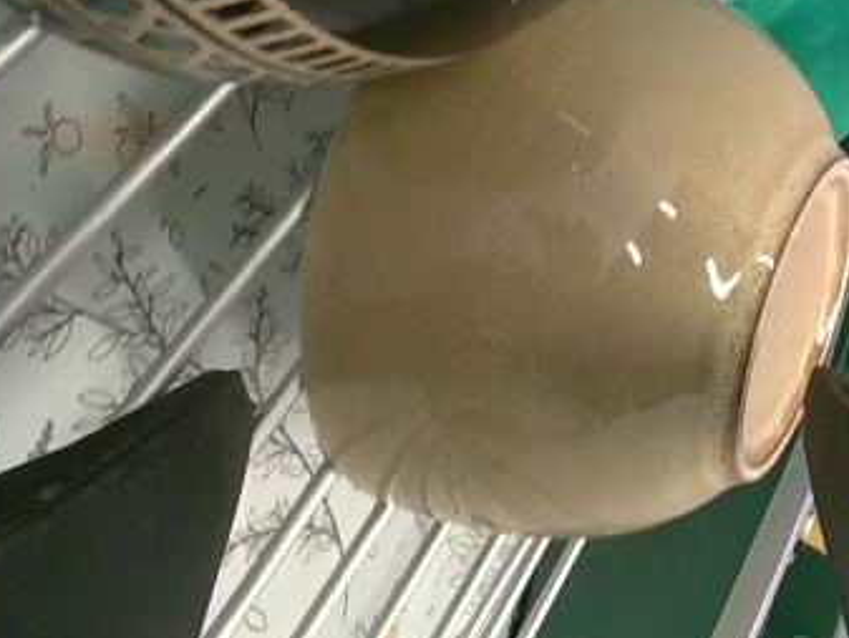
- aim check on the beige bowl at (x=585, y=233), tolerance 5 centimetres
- yes
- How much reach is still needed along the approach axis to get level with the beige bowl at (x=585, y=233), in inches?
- 0.4 inches
